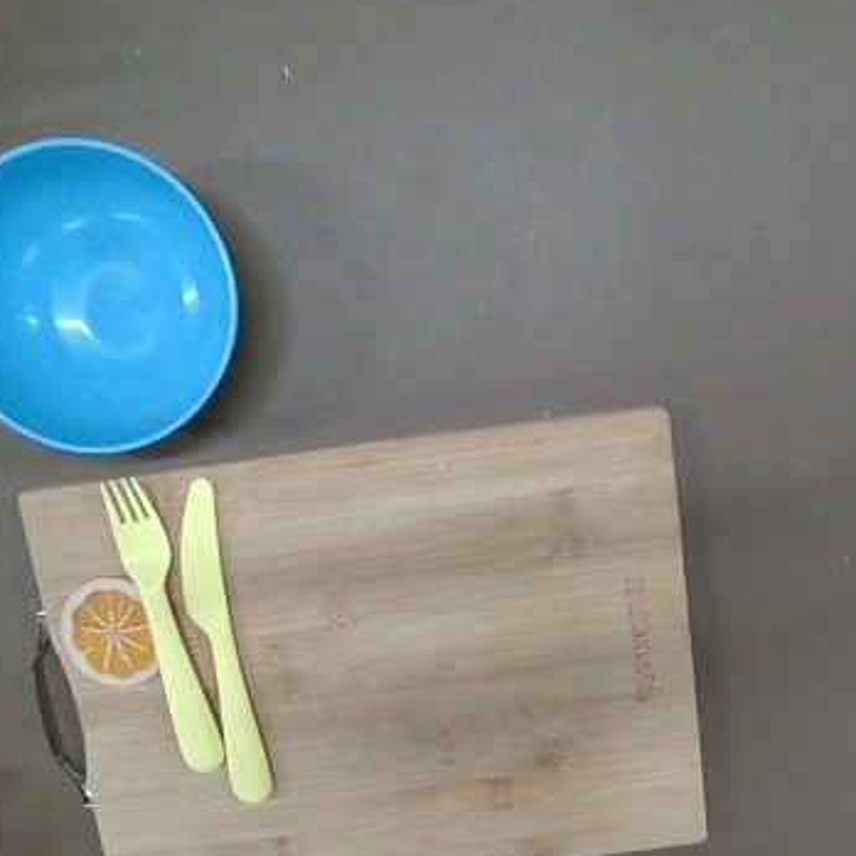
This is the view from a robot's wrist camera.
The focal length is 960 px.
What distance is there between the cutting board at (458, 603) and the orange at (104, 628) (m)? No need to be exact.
approx. 0.18m
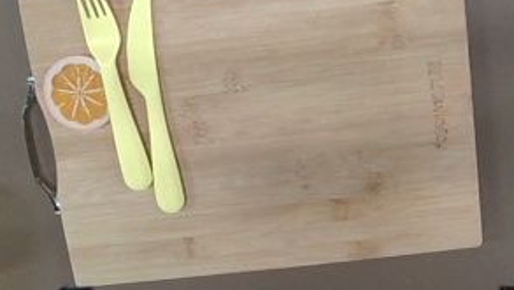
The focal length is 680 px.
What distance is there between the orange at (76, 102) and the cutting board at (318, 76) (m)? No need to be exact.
approx. 0.18m
